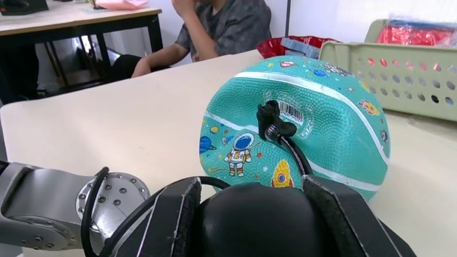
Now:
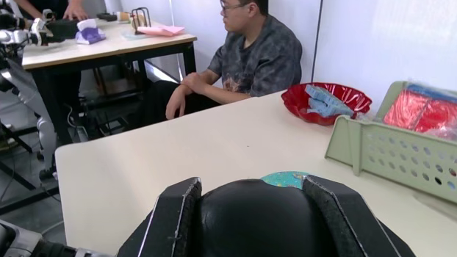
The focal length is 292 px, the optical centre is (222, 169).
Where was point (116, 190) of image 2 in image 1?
[75, 139]
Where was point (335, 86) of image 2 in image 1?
[311, 38]
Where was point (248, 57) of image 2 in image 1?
[216, 25]
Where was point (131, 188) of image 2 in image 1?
[93, 136]
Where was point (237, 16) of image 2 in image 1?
out of view
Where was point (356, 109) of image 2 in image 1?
hidden
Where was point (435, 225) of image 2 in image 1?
[437, 144]
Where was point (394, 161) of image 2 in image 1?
[386, 85]
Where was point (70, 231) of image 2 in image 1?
hidden
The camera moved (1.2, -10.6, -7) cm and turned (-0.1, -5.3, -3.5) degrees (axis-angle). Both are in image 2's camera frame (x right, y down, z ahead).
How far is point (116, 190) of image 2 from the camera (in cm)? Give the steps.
Match in image 1: (75, 139)
Lens distortion: small
With the camera's turn undone = (75, 139) rotated by (0.1, 5.3, 3.5) degrees = (109, 132)
Parallax in y = 132 − 190 = -58 px
Pixels from centre = 132 − 169 = -37 px
Depth = (focal length × move down − pixels from centre × move ahead) ÷ parallax = (292 × (-10.6) − (-37) × (-7)) ÷ (-58) = (-3095.2 − 259) ÷ (-58) = -3354.2 ÷ (-58) = 57.8 cm
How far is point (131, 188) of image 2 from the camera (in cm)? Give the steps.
Match in image 1: (93, 136)
Lens distortion: small
With the camera's turn undone = (93, 136) rotated by (0.1, 5.3, 3.5) degrees = (126, 130)
Parallax in y = 130 − 188 = -58 px
Pixels from centre = 130 − 169 = -39 px
Depth = (focal length × move down − pixels from centre × move ahead) ÷ parallax = (292 × (-10.6) − (-39) × (-7)) ÷ (-58) = (-3095.2 − 273) ÷ (-58) = -3368.2 ÷ (-58) = 58.1 cm
